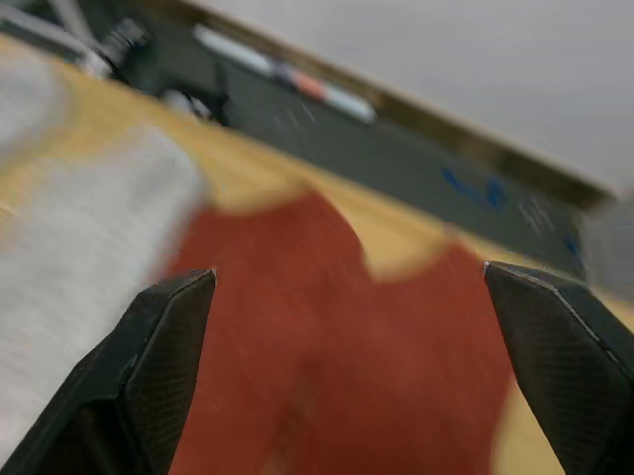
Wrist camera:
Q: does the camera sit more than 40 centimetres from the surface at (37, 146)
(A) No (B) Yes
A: A
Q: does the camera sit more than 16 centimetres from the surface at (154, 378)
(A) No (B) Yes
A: A
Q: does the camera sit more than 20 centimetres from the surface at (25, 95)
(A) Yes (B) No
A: A
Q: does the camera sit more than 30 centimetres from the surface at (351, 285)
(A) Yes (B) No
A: B
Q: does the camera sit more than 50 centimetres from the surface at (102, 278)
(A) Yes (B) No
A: B
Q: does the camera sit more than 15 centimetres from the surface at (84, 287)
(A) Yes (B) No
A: A
